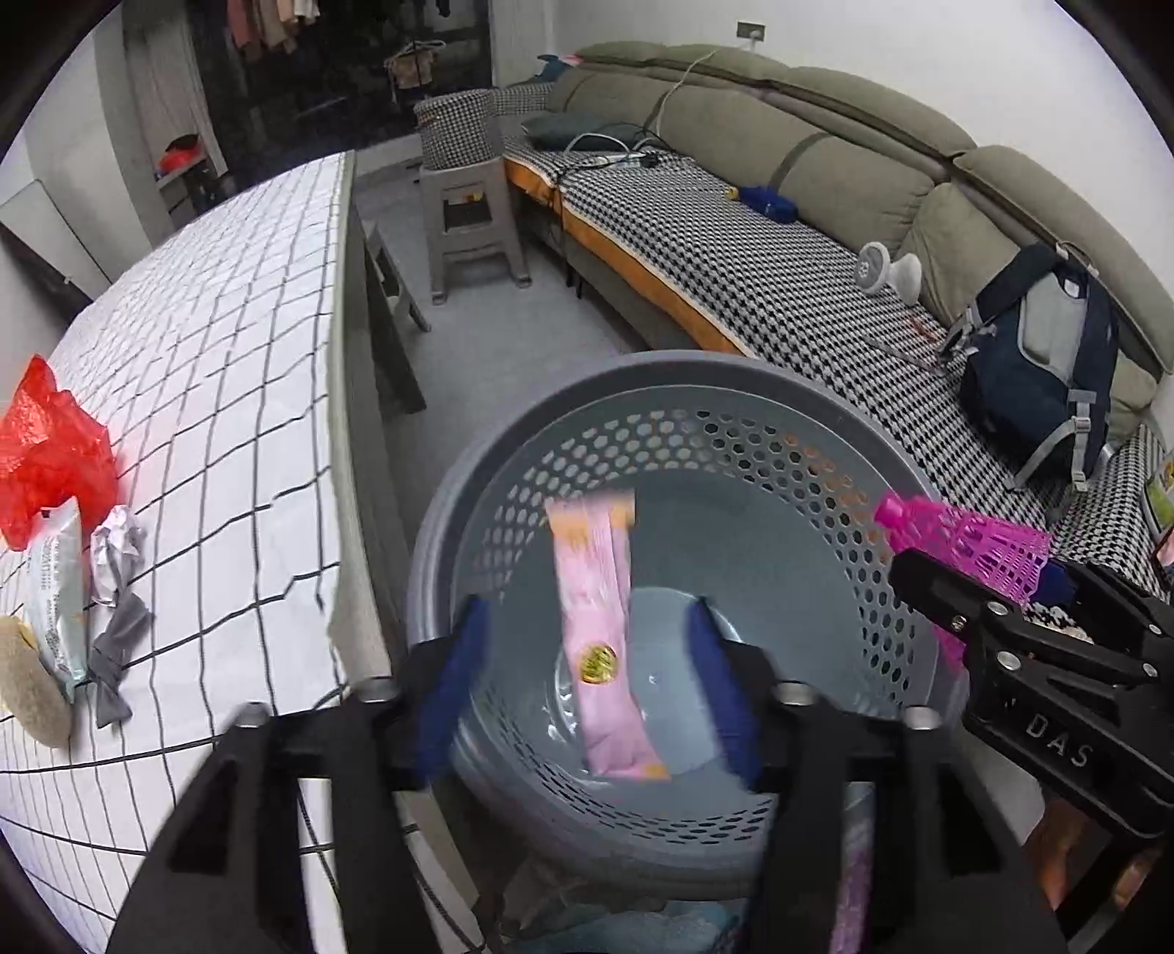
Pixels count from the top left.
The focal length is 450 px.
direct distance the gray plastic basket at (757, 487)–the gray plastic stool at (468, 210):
152.9 centimeters.
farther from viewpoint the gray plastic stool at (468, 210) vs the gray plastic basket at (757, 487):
The gray plastic stool.
